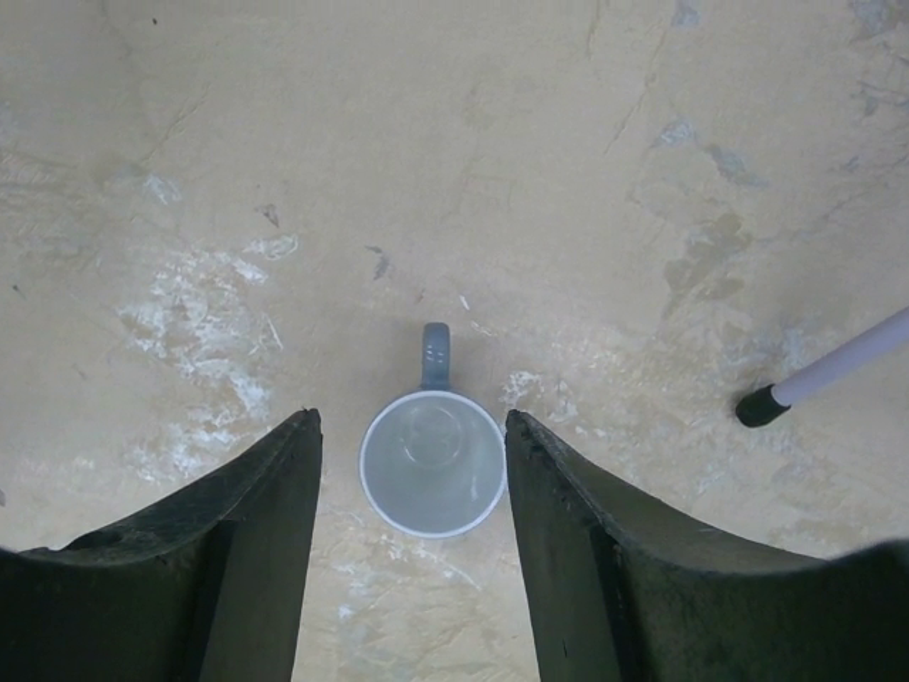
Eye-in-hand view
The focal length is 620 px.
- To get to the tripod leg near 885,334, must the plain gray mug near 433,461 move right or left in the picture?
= right
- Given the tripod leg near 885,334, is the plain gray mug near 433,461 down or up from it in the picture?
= down
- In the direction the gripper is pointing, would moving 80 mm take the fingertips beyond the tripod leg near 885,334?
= no
